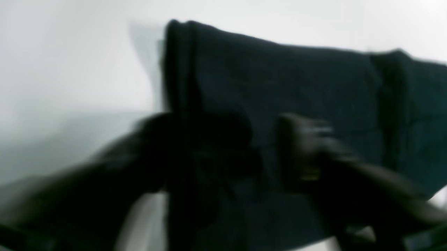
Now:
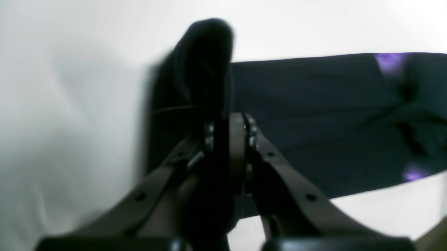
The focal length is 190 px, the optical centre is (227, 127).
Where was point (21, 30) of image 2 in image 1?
out of view
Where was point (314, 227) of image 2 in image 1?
on the gripper
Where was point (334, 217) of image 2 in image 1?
on the gripper
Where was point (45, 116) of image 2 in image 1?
out of view
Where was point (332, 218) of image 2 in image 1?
on the gripper
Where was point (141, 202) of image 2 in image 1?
on the gripper
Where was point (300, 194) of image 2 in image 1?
on the gripper
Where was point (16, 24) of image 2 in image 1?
out of view
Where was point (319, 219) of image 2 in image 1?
on the gripper
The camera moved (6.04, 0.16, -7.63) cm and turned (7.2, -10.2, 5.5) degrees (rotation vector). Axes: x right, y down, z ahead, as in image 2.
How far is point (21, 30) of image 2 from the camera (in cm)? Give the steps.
In image 1: out of view, so can't triangulate
Estimated depth: about 20.2 cm
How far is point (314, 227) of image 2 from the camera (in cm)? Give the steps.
In image 1: it moves with the camera, so can't triangulate
Estimated depth: about 5.0 cm
